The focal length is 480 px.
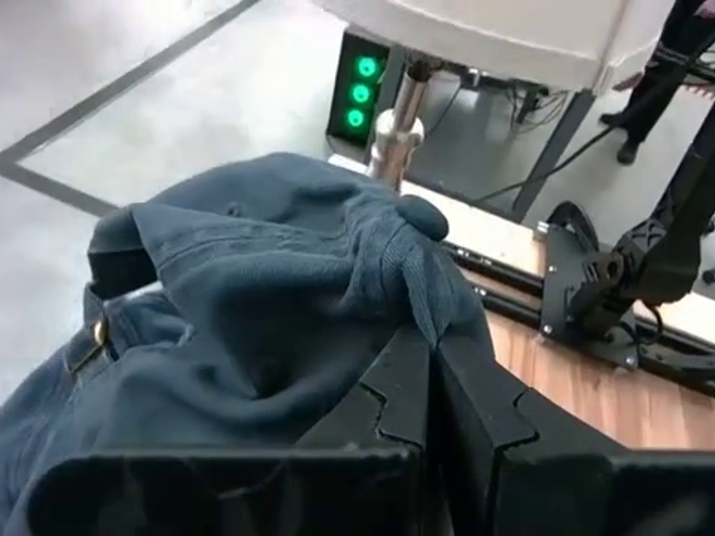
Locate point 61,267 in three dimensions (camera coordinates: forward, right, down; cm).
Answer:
(153.4, -91.0, -0.2)

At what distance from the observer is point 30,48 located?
2.25 meters

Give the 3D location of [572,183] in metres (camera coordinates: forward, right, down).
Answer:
(2.236, 1.025, -0.401)

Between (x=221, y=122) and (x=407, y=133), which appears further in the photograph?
(x=221, y=122)

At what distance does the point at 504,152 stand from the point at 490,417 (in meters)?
2.47

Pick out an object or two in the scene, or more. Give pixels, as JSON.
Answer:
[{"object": "hat", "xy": [249, 328]}]

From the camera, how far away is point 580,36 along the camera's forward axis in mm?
203

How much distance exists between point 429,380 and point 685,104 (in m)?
3.69

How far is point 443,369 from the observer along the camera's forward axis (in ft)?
0.28

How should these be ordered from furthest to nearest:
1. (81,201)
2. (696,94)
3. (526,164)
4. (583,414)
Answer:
1. (696,94)
2. (526,164)
3. (81,201)
4. (583,414)

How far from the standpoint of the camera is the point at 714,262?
2096 millimetres

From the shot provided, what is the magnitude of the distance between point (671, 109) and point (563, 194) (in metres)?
1.39

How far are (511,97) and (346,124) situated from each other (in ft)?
3.72

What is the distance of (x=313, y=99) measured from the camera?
8.048ft

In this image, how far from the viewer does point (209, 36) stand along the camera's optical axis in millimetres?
2641

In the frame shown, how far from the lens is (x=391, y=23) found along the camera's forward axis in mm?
208

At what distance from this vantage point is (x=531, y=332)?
0.59 m

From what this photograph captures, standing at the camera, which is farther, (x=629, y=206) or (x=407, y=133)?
(x=629, y=206)
